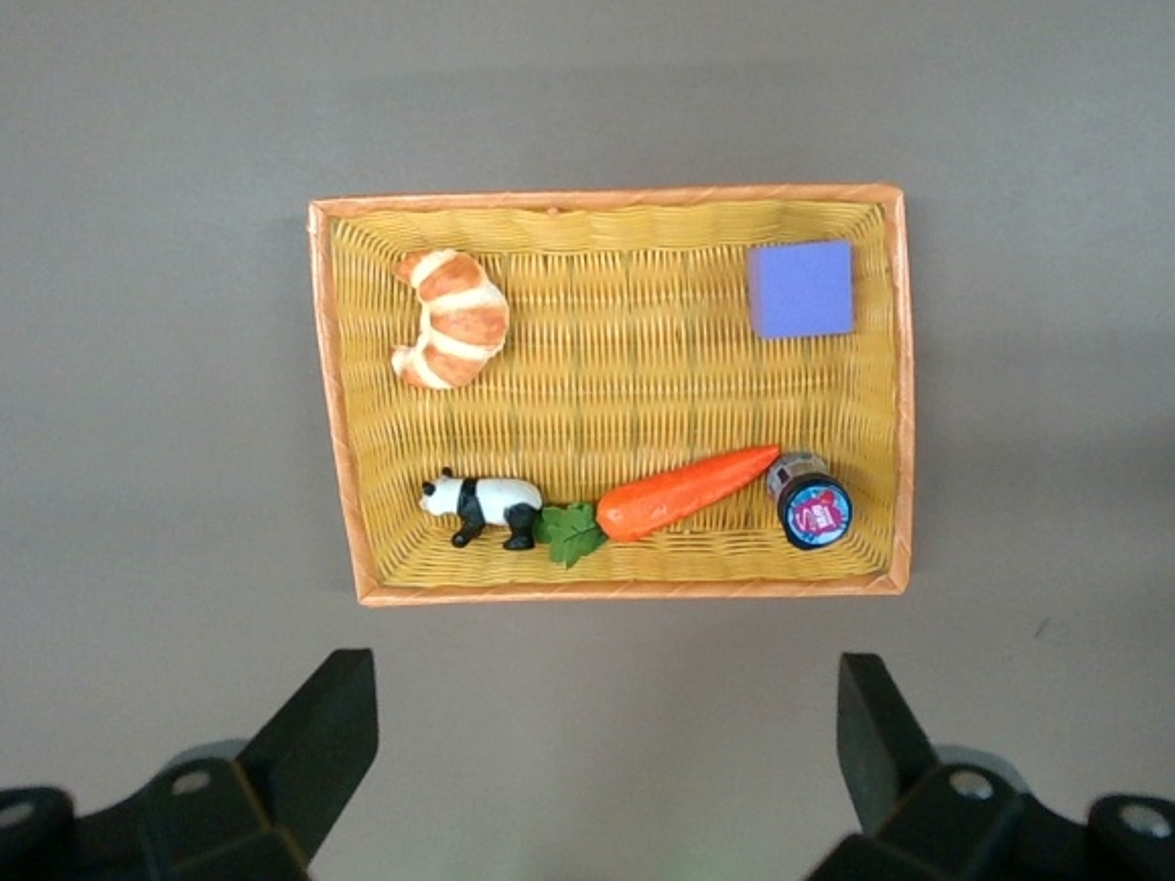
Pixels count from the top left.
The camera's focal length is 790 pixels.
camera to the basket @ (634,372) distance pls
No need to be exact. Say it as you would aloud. fifty-nine centimetres
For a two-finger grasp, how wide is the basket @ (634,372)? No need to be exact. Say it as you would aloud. twenty-eight centimetres
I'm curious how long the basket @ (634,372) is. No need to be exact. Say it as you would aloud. forty centimetres
